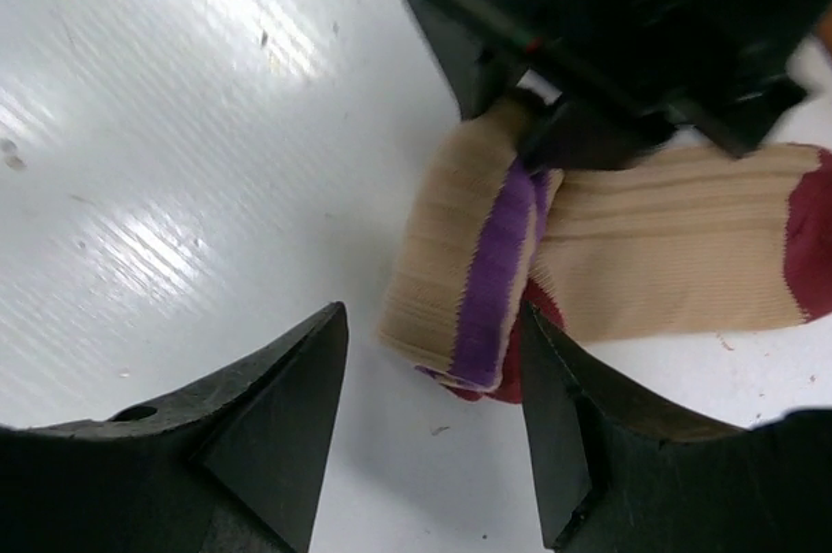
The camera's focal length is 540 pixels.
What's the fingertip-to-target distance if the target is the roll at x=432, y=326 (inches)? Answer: 0.3 in
